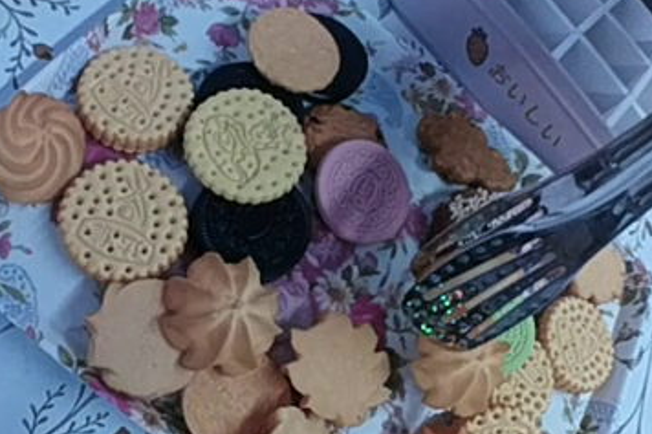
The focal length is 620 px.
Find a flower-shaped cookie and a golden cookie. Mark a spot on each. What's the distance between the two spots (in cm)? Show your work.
Flower-shaped cookie: pixel (218, 319), depth ~ 20.1 cm
Golden cookie: pixel (119, 213), depth ~ 21.3 cm
Gap across the image ~ 5.3 cm
Depth gap = 21.3 - 20.1 = 1.2 cm
Total distance = sqrt(gap across the image**2 + depth gap**2) = sqrt(5.3**2 + 1.2**2) = 5.4 cm
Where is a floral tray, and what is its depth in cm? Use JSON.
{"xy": [193, 11], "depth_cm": 26.9}
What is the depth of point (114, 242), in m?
0.208
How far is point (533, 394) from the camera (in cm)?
26.2
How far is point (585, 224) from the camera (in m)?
0.190
